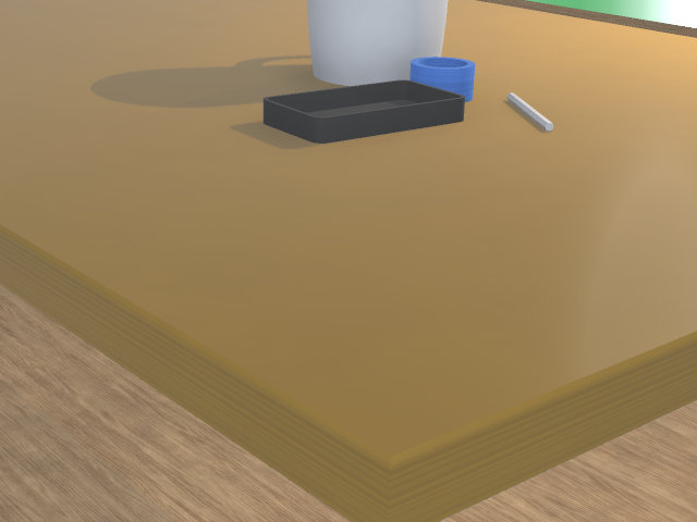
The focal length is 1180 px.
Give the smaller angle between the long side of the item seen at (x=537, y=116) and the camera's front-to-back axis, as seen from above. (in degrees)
9
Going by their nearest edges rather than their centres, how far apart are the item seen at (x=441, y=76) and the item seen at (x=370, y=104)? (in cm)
0.9
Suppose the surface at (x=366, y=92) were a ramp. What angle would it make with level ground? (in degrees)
90
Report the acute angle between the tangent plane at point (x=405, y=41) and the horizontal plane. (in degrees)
86
